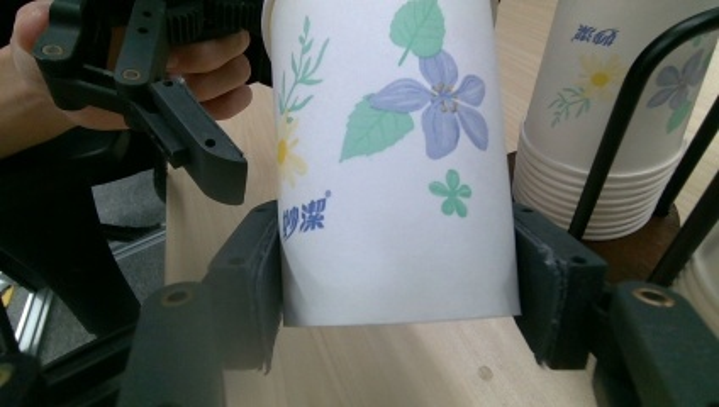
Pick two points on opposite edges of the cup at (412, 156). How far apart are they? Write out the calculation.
True size ≈ 4.6 cm
Endpoints: (278, 166), (505, 150)
Apparent size = √((505 − 278)² + (166 − 150)²) = 228 px
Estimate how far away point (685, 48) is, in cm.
13.0
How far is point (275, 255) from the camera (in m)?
0.07
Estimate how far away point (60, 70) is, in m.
0.11
